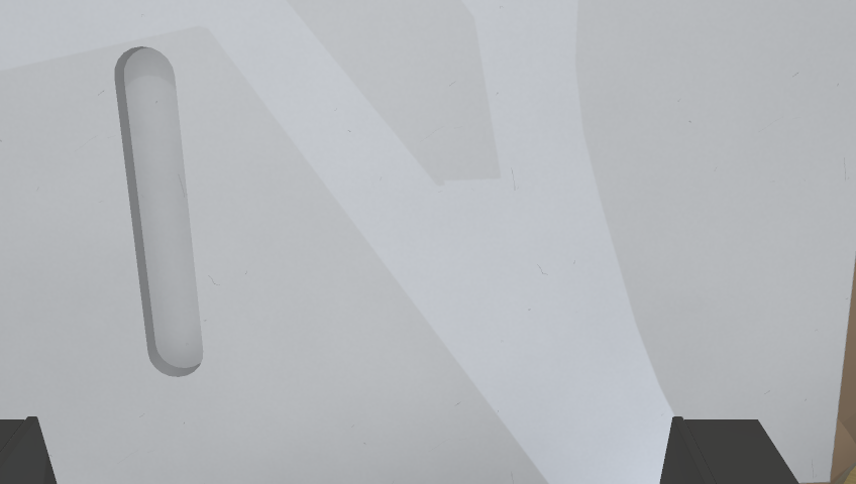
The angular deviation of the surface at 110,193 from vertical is 90 deg.
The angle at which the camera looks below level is 77 deg.
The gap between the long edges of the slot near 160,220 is 1 centimetre.
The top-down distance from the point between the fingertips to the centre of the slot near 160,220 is 5 centimetres.
